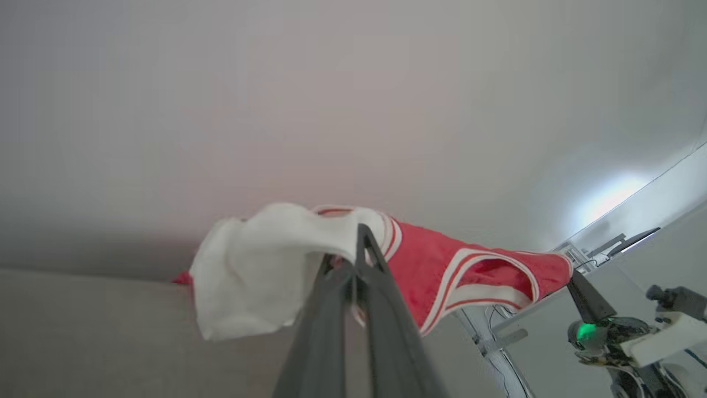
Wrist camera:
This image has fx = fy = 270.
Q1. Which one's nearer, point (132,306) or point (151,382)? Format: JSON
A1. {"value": "point (151,382)"}

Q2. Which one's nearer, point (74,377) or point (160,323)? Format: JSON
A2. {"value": "point (74,377)"}

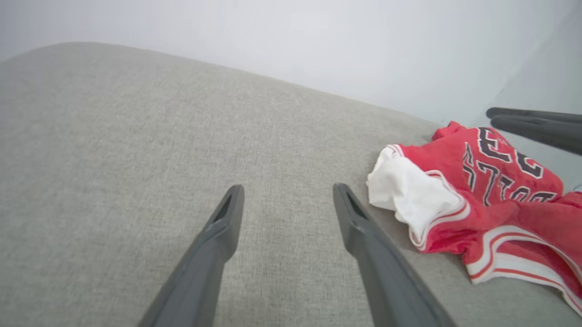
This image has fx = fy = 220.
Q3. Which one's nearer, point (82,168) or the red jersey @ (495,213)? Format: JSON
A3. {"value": "point (82,168)"}

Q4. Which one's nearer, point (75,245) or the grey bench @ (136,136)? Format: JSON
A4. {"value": "point (75,245)"}

